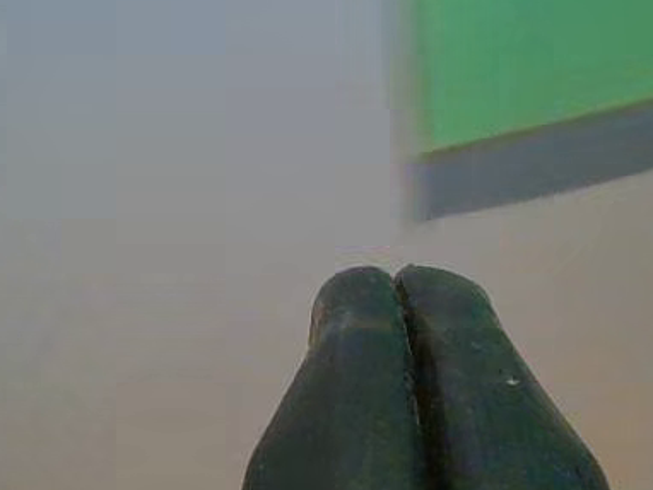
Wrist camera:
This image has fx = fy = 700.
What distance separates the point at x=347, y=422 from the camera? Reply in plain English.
About 6.1 cm.
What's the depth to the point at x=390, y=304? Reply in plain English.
Around 8.2 cm.
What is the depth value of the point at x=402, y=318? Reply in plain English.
It's 8.2 cm away.
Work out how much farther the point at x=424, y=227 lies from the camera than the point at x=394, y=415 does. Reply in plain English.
Estimated 35.1 cm.
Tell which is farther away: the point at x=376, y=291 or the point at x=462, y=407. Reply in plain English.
Probably the point at x=376, y=291.
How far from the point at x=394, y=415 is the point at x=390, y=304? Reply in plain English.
About 2.1 cm apart.
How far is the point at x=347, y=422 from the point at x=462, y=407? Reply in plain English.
Around 1.1 cm.
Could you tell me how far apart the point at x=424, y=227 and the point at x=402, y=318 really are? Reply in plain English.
Best guess: 33.7 cm.
